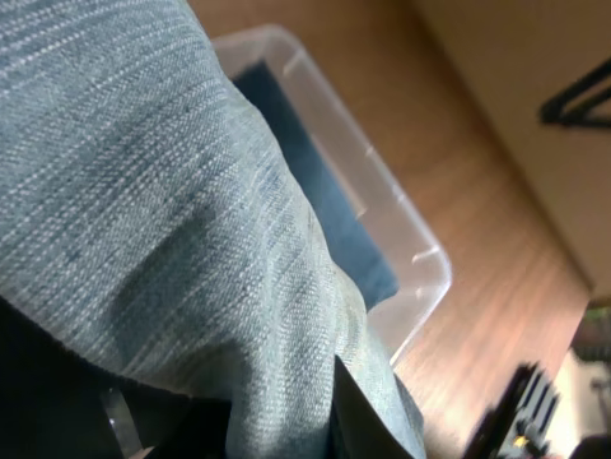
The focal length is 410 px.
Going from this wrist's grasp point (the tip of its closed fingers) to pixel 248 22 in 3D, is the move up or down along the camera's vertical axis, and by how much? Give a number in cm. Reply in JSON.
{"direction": "up", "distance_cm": 31.4}

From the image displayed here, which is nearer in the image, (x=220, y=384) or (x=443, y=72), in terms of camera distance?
(x=220, y=384)

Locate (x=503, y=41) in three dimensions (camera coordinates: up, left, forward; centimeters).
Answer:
(35.6, -37.4, 80.1)

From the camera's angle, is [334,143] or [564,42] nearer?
[334,143]

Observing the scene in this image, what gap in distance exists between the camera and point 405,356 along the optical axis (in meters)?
0.493

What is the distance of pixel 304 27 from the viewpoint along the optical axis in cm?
62.2

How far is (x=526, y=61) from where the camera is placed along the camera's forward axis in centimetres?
79.1

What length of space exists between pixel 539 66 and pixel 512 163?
180 millimetres

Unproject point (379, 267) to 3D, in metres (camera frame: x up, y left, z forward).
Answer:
(-0.030, -0.059, 0.334)

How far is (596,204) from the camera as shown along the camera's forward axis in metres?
0.808

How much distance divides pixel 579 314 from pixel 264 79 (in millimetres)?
737

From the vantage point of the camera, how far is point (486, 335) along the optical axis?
59.5cm

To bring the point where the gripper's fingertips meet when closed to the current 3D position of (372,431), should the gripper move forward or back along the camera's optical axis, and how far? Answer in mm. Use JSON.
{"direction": "back", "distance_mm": 33}

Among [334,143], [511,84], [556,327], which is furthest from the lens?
[511,84]

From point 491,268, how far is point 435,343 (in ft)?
0.663

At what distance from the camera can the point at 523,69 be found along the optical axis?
2.618 feet

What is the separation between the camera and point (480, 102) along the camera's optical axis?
0.864 meters

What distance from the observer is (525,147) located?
844mm

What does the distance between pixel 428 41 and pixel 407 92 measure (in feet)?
0.647

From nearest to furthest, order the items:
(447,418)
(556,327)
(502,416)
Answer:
(447,418)
(502,416)
(556,327)

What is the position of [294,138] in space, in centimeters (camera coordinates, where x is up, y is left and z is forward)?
(7.2, 0.9, 32.6)

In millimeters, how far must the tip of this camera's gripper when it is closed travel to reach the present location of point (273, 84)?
286

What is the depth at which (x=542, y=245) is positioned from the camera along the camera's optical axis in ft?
2.584

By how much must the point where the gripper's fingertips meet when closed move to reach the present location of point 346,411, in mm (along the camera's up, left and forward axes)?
(5, -13, -28)

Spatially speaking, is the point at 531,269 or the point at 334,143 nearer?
the point at 334,143

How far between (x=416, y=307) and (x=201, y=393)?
314 millimetres

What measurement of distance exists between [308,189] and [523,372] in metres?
0.489
